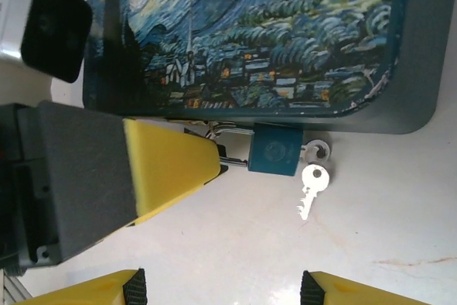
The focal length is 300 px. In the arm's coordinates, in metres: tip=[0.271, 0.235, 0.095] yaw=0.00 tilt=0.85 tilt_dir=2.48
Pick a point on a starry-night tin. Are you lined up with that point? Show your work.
Starry-night tin: at (283, 53)
Spot straight below the gripper: (333, 244)
Gap right in the picture ≈ 0.015 m (as if seen from straight overhead; perspective puts the point's pixel left of the landing spot)
Gap up in the picture ≈ 0.071 m
Picture right, in the arm's axes = (cos(yaw), sin(yaw)) = (cos(0.00), sin(0.00)) = (1.000, 0.000)
Picture up, in the arm's axes = (-sin(yaw), cos(yaw)) = (0.000, 1.000)
Move = gap right × picture right + gap up × picture up = 0.015 × (1.000, 0.000) + 0.071 × (0.000, 1.000) = (0.015, 0.071) m
Goal = tip + move = (0.271, 0.235) + (0.015, 0.071) = (0.286, 0.306) m
Distance to move = √(0.015² + 0.071²) = 0.073 m
Lined up (within 0.02 m)? 0.073 ≥ 0.02, so no
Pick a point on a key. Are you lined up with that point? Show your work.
Key: at (312, 190)
Spot straight below the gripper: (333, 244)
Gap right in the picture ≈ -0.012 m
Gap up in the picture ≈ 0.028 m
Picture right, in the arm's axes = (cos(yaw), sin(yaw)) = (cos(0.00), sin(0.00)) = (1.000, 0.000)
Picture up, in the arm's axes = (-sin(yaw), cos(yaw)) = (0.000, 1.000)
Move = gap right × picture right + gap up × picture up = -0.012 × (1.000, 0.000) + 0.028 × (0.000, 1.000) = (-0.012, 0.028) m
Goal = tip + move = (0.271, 0.235) + (-0.012, 0.028) = (0.259, 0.263) m
Distance to move = √((-0.012)² + 0.028²) = 0.030 m
Lined up (within 0.02 m)? 0.030 ≥ 0.02, so no
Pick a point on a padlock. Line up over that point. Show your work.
Padlock: at (277, 149)
Spot straight below the gripper: (333, 244)
Gap right in the picture ≈ -0.014 m
Gap up in the picture ≈ 0.047 m
Picture right, in the arm's axes = (cos(yaw), sin(yaw)) = (cos(0.00), sin(0.00)) = (1.000, 0.000)
Picture up, in the arm's axes = (-sin(yaw), cos(yaw)) = (0.000, 1.000)
Move = gap right × picture right + gap up × picture up = -0.014 × (1.000, 0.000) + 0.047 × (0.000, 1.000) = (-0.014, 0.047) m
Goal = tip + move = (0.271, 0.235) + (-0.014, 0.047) = (0.257, 0.282) m
Distance to move = √((-0.014)² + 0.047²) = 0.049 m
Already lined up (within 0.02 m)? 0.049 ≥ 0.02, so no
